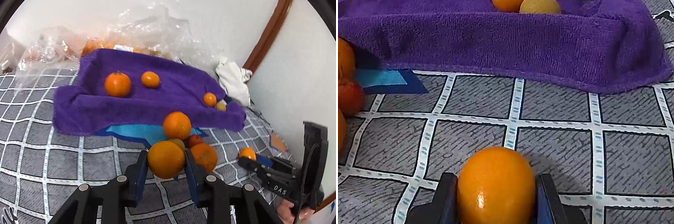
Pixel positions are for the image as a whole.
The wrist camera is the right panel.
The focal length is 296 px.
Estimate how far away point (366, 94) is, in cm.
18.0
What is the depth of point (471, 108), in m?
0.16
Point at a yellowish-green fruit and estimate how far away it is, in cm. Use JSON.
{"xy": [540, 4], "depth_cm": 18.3}
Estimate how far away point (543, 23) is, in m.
0.15
